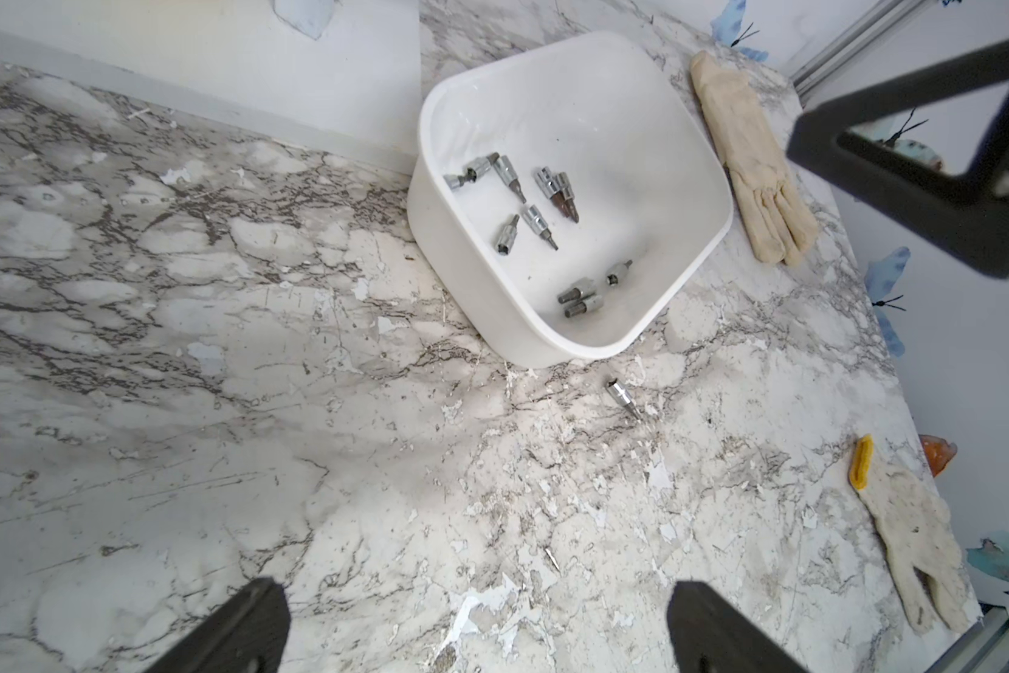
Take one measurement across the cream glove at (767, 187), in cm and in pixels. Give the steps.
Actual span ≈ 24.4 cm
Edge pixels: (722, 67), (796, 264)
Span in the image = √((796 − 722)² + (264 − 67)²) = 210 px
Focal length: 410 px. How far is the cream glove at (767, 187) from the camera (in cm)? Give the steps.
Depth = focal length × actual span / span in the image = 410 × 24.4 / 210 = 47.6 cm
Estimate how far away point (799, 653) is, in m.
0.32
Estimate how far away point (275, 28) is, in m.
0.23
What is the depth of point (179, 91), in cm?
20.4
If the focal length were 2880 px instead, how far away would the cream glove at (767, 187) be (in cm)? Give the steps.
Depth = focal length × actual span / span in the image = 2880 × 24.4 / 210 = 334.6 cm
